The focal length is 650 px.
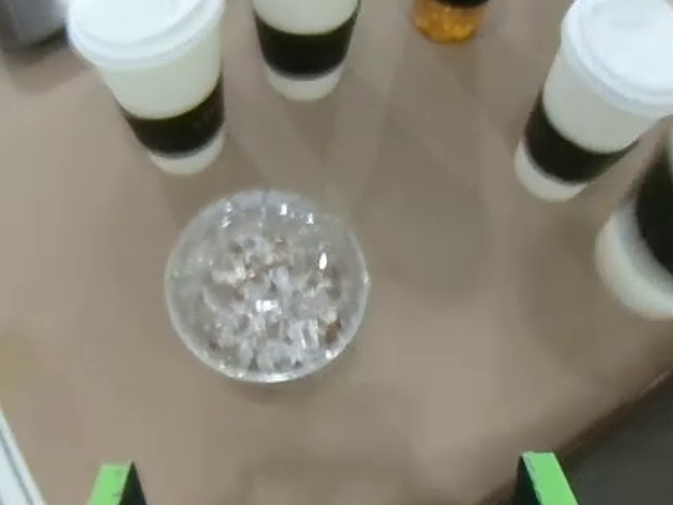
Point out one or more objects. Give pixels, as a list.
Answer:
- clear cup (269, 282)

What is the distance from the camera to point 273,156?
482 millimetres

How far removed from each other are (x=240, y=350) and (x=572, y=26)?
0.254 m

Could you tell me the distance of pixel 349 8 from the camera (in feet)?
1.340

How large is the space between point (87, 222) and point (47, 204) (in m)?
0.038

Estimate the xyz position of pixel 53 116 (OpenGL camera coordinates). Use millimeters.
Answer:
(-230, 110, -488)

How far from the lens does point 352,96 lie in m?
0.504

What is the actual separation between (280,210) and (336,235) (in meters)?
0.029

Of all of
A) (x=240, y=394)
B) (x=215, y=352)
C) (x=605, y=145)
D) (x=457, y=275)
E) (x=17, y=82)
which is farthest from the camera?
(x=17, y=82)

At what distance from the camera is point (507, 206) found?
1.558 ft

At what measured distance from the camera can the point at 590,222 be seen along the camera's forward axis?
1.556 feet

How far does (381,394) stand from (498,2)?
365mm

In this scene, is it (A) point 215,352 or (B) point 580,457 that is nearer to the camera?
(A) point 215,352

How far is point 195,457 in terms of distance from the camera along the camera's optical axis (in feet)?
1.320

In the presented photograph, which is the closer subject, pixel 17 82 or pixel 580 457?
pixel 580 457

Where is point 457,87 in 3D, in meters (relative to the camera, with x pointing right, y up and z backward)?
(0.096, 0.134, -0.513)

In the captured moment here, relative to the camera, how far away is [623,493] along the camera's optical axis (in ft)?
1.306

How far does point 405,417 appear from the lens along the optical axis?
417mm
